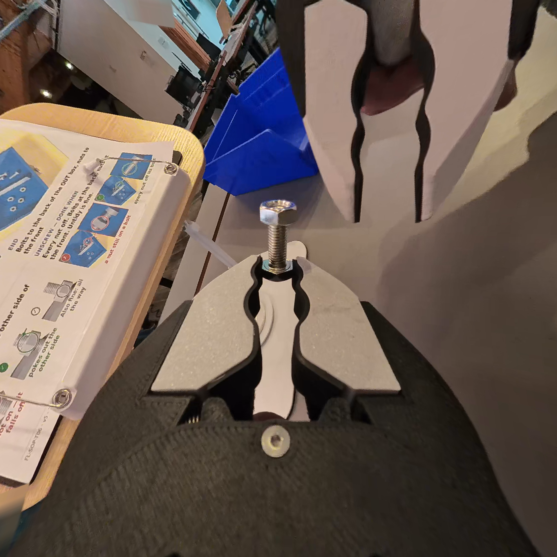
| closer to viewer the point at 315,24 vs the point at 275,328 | the point at 315,24 |
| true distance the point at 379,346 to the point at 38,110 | 40 cm |
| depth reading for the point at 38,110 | 26 cm |
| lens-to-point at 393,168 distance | 26 cm |
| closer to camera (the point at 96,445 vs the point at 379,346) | the point at 96,445 |
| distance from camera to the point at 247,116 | 55 cm |
